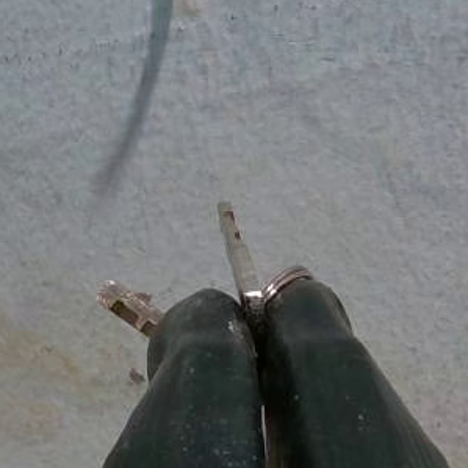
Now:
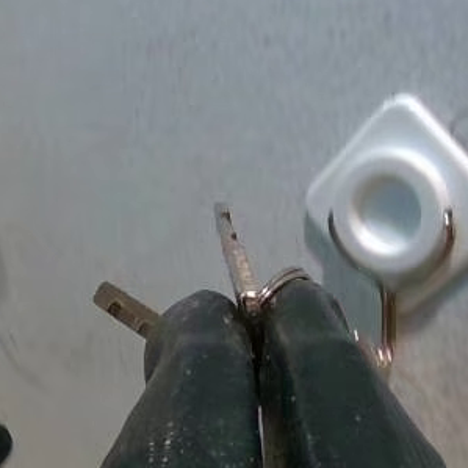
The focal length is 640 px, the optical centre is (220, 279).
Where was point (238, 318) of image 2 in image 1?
on the gripper
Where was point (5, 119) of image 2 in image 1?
out of view
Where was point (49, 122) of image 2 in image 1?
out of view
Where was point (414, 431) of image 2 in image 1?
on the gripper
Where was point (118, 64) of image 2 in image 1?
out of view
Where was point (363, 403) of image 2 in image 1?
on the gripper
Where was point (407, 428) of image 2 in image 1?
on the gripper
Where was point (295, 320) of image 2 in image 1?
on the gripper
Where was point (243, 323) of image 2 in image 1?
on the gripper
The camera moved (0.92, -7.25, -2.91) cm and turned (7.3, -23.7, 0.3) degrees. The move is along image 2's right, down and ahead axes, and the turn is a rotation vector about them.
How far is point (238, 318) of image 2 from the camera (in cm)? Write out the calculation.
In image 1: it moves with the camera, so can't triangulate
Depth by eye ≈ 9.3 cm
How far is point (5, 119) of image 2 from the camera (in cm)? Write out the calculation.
In image 1: out of view, so can't triangulate
Depth by eye ≈ 26.4 cm
